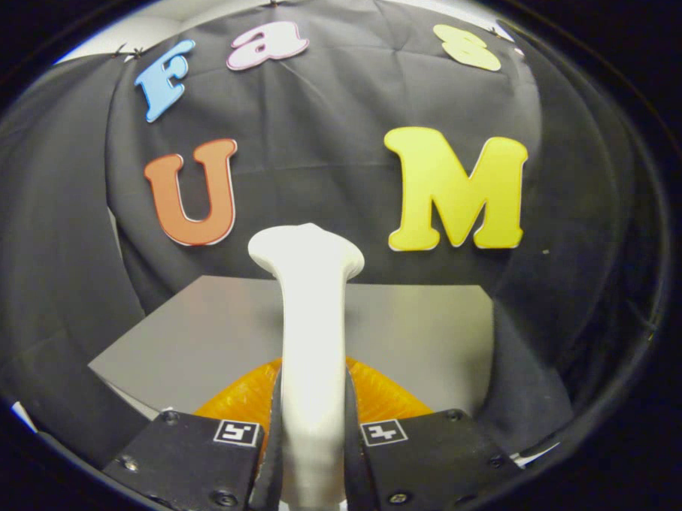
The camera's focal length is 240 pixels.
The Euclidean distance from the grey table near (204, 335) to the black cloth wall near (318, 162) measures 434 mm.
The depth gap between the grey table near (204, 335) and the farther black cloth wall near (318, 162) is 248 mm.
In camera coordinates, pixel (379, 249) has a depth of 551 mm.
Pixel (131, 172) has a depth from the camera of 483 mm.
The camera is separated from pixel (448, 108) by 408 mm.
